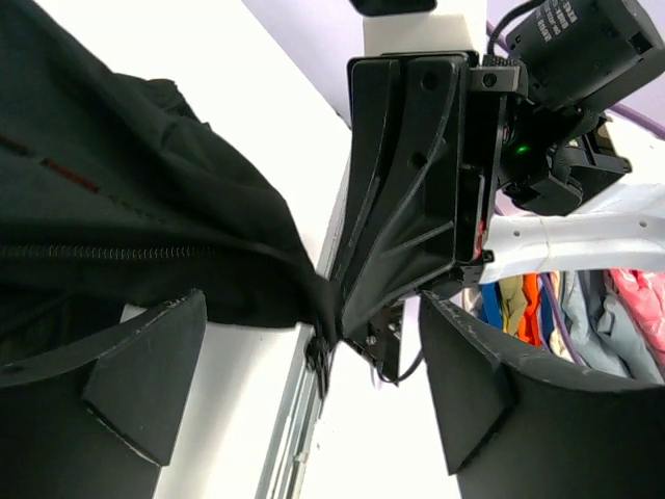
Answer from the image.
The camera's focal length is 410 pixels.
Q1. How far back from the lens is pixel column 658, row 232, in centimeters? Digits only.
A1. 36.6

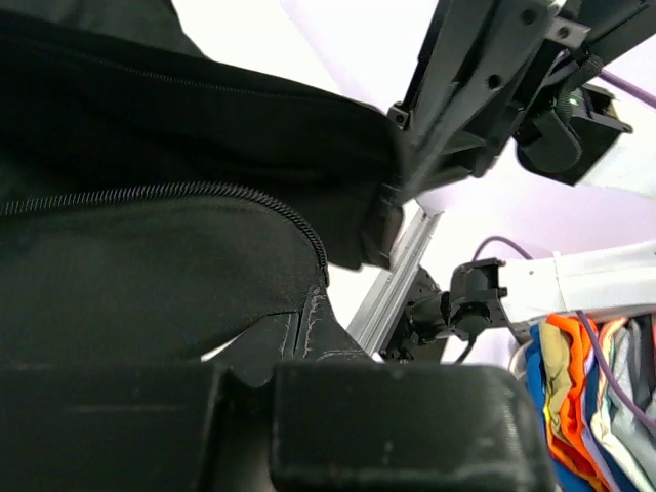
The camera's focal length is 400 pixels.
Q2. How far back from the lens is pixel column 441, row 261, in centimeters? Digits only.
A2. 72.3

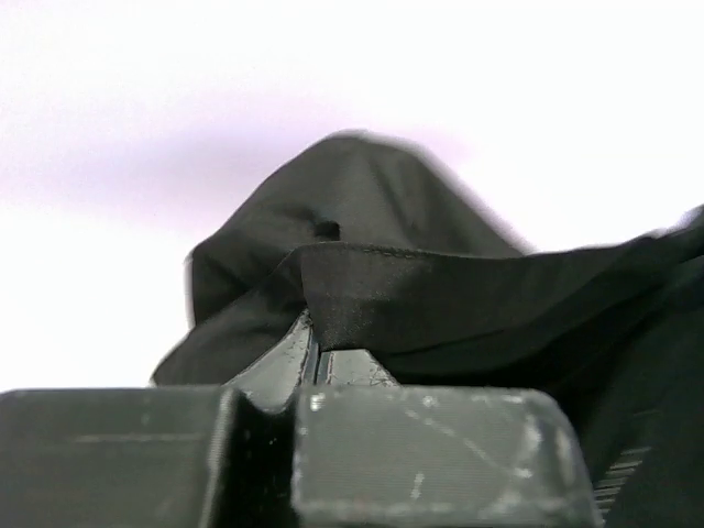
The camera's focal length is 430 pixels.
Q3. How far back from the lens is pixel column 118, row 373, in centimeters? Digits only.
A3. 58.1

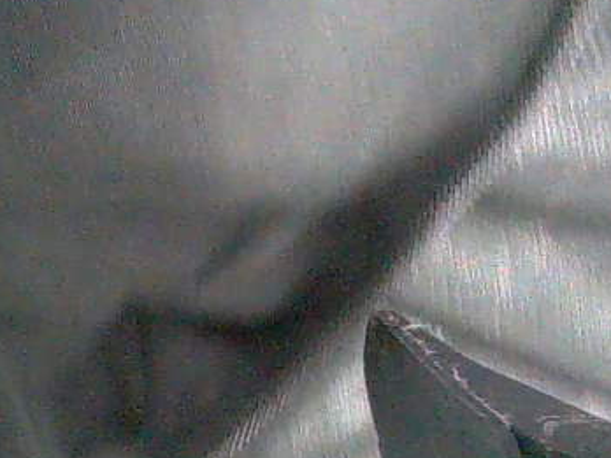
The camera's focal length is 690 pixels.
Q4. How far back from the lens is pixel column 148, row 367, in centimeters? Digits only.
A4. 15.4

